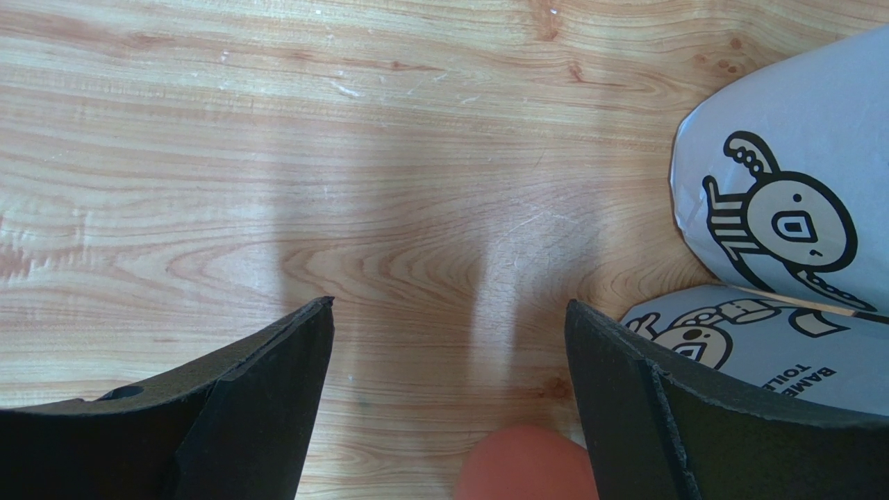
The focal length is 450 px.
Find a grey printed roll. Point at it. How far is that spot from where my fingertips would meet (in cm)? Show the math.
Where the fingertips would meet: pixel (448, 312), depth ≈ 14.9 cm
Grey printed roll: pixel (779, 172), depth ≈ 14.7 cm
Ahead = object depth - fingertip depth = 14.7 - 14.9 = -0.2 cm
Right of the fingertips ≈ 10.9 cm
Down from the fingertips ≈ -4.6 cm
Straight-line distance = √(ahead² + right² + down²) = √((-0.2)² + 10.9² + (-4.6)²) = 11.8 cm
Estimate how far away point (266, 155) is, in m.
0.18
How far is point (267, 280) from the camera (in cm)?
18.2
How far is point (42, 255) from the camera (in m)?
0.17
